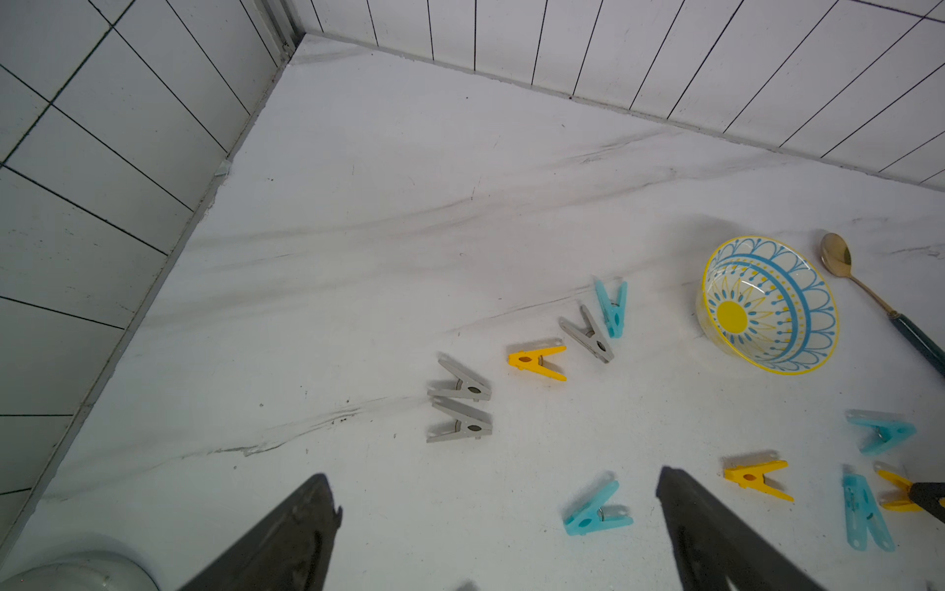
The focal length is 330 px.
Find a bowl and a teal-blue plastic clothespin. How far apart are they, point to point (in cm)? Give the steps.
Bowl: at (766, 309), depth: about 33.3 cm
Teal-blue plastic clothespin: at (585, 522), depth: about 27.1 cm
Difference across the image: about 25.6 cm
Depth difference = 33.3 - 27.1 = 6.2 cm
Straight-line distance = sqrt(difference across the image^2 + depth difference^2) = sqrt(25.6^2 + 6.2^2) = 26.3 cm
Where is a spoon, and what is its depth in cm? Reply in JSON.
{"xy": [834, 253], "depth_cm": 36.5}
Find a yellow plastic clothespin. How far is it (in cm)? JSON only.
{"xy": [746, 476], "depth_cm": 29.3}
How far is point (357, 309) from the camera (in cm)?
31.7
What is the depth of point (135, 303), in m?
0.341
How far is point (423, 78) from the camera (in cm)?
41.4
